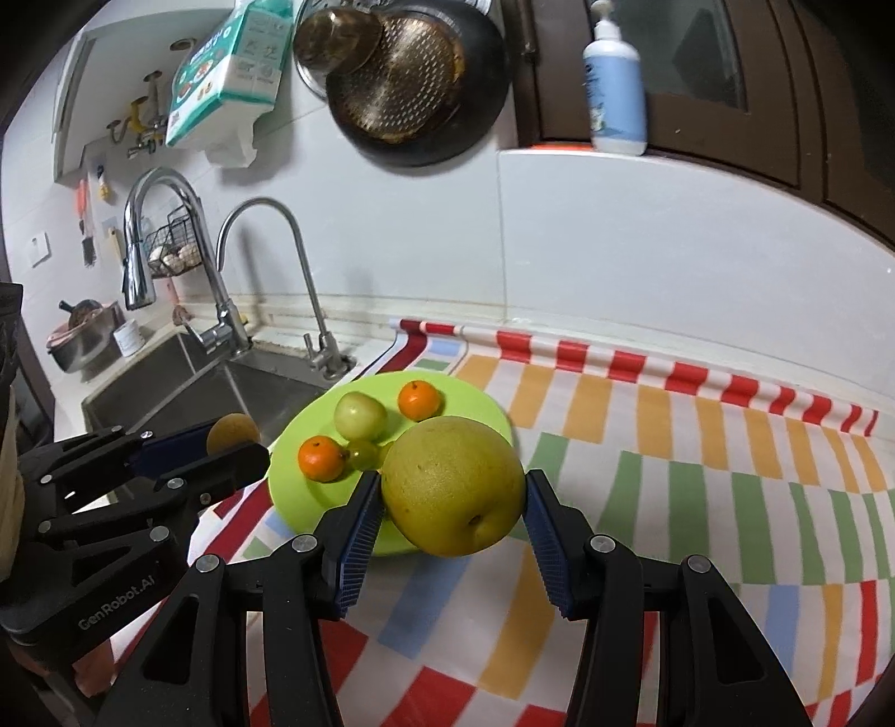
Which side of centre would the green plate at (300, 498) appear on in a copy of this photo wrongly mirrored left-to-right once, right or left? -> right
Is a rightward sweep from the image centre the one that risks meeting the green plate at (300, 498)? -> no
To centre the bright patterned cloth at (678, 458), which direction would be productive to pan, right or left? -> right
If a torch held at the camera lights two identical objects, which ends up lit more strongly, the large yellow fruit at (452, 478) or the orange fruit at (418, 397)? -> the large yellow fruit
